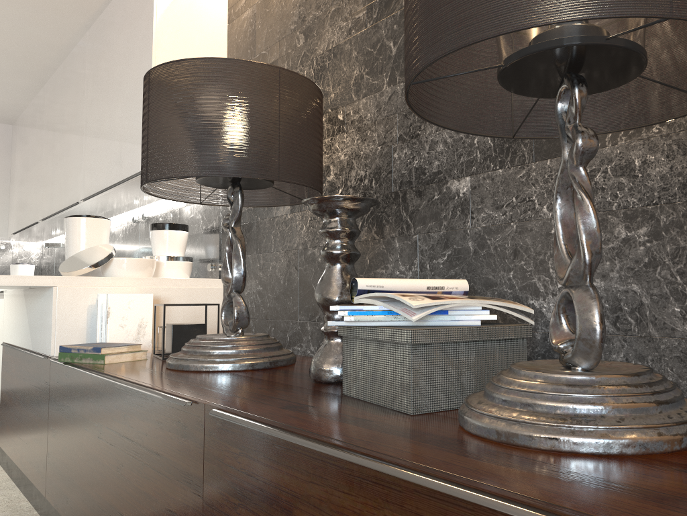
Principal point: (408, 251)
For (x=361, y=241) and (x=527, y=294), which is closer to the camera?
(x=527, y=294)

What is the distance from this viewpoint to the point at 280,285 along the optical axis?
240cm

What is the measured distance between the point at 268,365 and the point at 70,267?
122 cm

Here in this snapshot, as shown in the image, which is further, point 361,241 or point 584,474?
point 361,241

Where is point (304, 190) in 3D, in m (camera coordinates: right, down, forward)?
(-0.40, -0.23, 2.24)

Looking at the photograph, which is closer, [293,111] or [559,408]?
[559,408]

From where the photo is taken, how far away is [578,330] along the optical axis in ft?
3.17

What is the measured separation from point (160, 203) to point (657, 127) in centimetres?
289

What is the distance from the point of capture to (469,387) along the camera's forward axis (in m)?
1.17

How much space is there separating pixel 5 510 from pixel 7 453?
442 millimetres

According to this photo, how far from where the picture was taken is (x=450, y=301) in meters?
1.19

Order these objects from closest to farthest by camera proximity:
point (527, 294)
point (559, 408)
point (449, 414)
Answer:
point (559, 408) < point (449, 414) < point (527, 294)

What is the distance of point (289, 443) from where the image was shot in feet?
3.22

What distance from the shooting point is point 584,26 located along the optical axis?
93 centimetres

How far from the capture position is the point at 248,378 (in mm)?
1615

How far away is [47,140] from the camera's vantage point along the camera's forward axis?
421 centimetres

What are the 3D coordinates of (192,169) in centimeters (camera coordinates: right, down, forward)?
(-63, -24, 173)

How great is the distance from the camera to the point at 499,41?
105cm

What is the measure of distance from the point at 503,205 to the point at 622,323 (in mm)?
444

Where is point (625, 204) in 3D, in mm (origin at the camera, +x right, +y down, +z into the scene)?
(482, -105, 1310)

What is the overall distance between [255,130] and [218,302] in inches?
49.1

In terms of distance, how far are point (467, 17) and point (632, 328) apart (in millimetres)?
780

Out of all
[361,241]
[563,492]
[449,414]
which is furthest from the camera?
[361,241]
